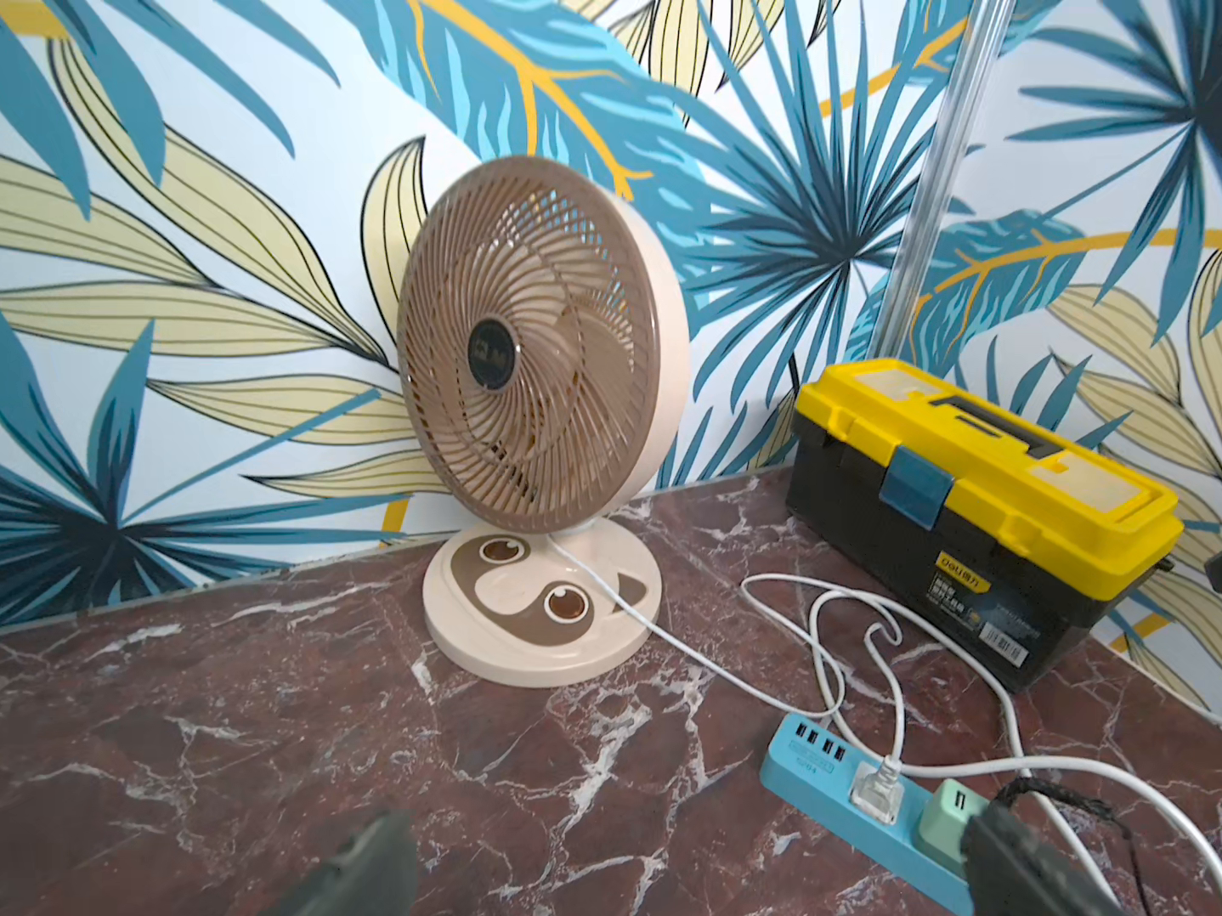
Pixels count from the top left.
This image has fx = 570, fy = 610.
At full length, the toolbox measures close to 337 millimetres.
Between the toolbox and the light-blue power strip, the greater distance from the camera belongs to the toolbox.
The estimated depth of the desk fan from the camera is 362 millimetres.
